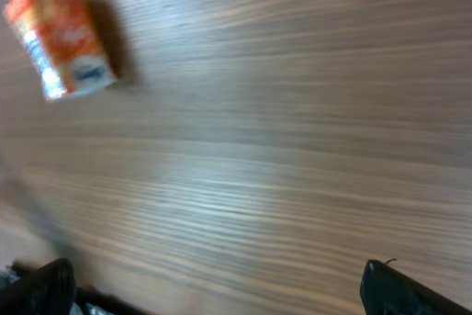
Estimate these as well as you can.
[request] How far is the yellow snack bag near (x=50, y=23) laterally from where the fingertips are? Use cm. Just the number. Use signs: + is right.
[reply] -12.5
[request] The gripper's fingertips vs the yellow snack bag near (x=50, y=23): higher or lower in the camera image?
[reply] lower
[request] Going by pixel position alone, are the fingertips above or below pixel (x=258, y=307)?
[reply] above
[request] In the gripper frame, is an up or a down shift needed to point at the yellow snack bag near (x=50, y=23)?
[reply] up
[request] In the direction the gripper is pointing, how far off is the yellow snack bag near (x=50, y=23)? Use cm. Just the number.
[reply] 16.8
